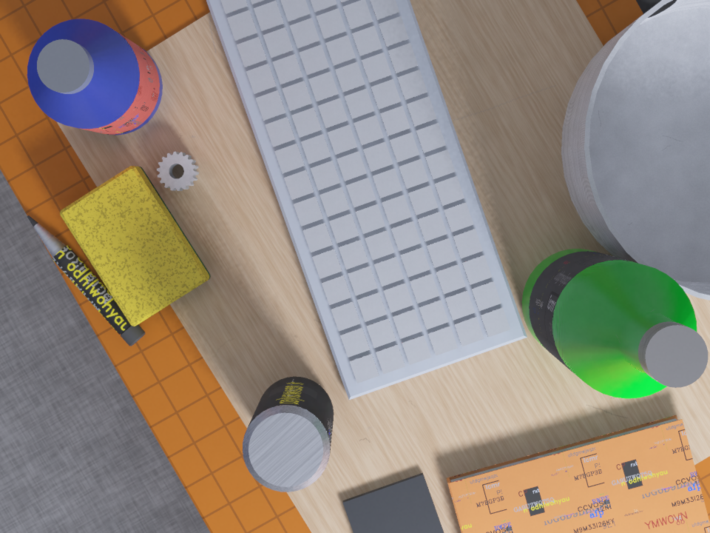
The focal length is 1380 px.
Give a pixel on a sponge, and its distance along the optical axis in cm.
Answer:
(134, 244), 92.3 cm

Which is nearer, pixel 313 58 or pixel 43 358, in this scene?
pixel 313 58

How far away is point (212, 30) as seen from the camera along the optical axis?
3.107ft

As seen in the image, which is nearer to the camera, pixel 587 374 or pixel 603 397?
pixel 587 374

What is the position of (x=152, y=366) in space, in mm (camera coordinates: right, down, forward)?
(-141, 70, 962)

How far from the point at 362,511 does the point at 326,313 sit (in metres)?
0.14

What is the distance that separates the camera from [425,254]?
0.94m

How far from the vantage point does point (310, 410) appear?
83.7cm

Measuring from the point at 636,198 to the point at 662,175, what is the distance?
0.02 m

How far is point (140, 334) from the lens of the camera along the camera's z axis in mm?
948

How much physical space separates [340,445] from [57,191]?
26.4cm

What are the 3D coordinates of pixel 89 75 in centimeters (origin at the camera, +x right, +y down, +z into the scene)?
(-15.1, -10.9, 78.5)

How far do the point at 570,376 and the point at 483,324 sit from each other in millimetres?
74

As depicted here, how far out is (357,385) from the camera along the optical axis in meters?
0.95

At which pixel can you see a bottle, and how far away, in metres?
(94, 78), 0.803 metres

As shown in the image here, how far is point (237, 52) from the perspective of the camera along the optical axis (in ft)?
3.06

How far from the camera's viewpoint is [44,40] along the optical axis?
82.4 centimetres

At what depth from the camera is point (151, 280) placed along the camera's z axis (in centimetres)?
92.4
